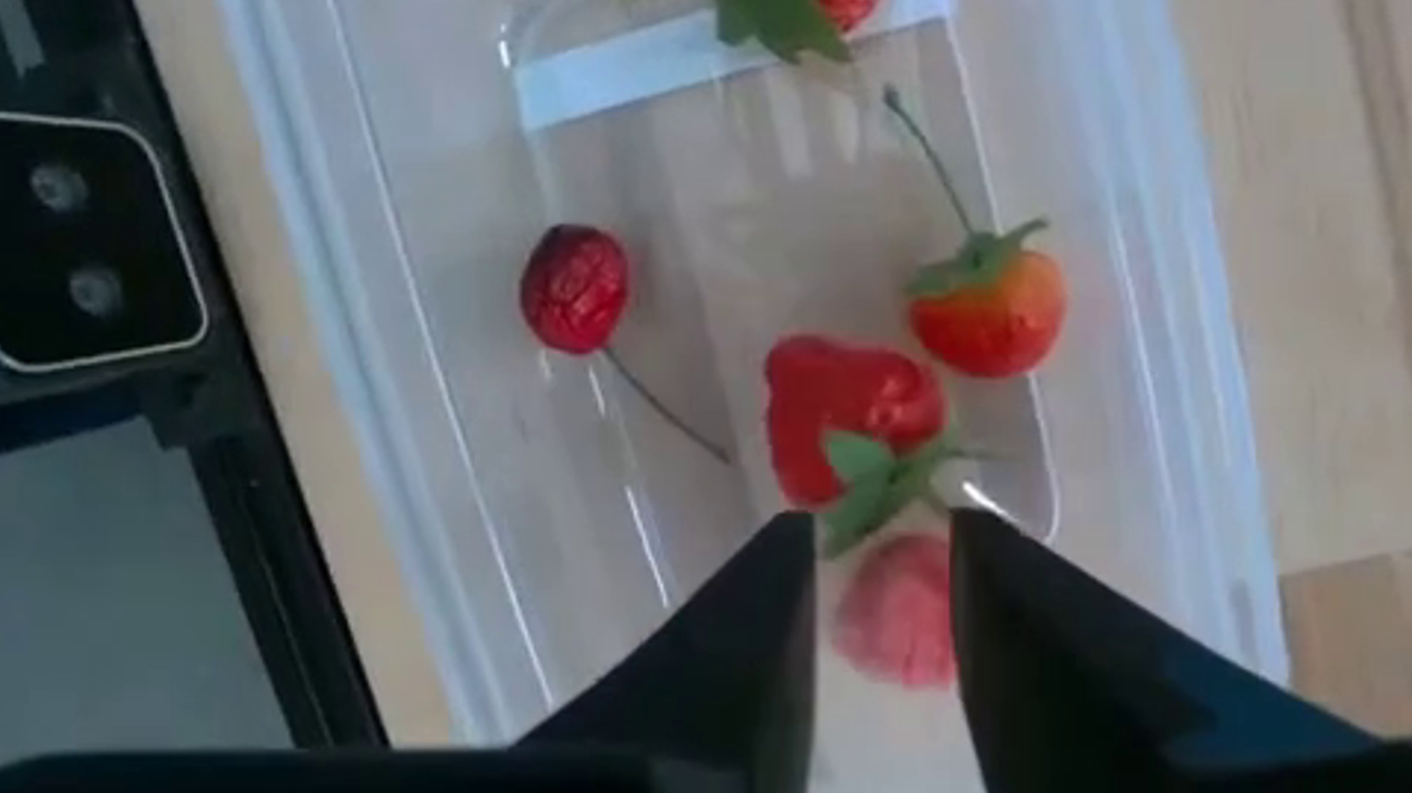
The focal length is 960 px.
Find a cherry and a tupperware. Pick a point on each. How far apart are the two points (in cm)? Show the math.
Cherry: at (579, 287), depth ≈ 17.6 cm
Tupperware: at (284, 30), depth ≈ 19.2 cm
Offset in the image plane ≈ 8.3 cm
Depth offset = 19.2 − 17.6 = 1.6 cm
Straight-line distance = √(offset in the image plane² + depth offset²) = √(8.3² + 1.6²) = 8.5 cm
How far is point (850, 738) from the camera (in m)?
0.205
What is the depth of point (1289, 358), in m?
0.183
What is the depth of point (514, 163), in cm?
19.0
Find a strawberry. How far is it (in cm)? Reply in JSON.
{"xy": [853, 414], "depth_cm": 16.7}
